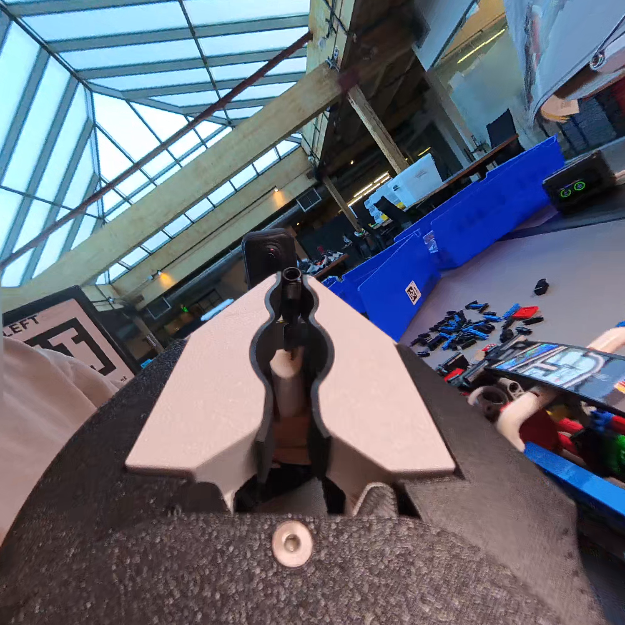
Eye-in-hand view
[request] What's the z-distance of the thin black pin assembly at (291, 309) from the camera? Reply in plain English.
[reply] The depth is 13.6 cm.
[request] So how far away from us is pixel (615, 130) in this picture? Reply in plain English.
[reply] Approximately 417.2 cm.
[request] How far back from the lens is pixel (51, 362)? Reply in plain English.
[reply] Estimated at 32.8 cm.
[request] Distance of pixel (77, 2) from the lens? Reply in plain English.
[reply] Estimated at 384.4 cm.
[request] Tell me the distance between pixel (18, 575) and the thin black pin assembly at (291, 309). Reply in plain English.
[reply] Just about 10.3 cm.
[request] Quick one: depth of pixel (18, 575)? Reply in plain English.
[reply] 4.8 cm.
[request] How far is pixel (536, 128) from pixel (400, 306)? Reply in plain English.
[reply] I get 609.2 cm.
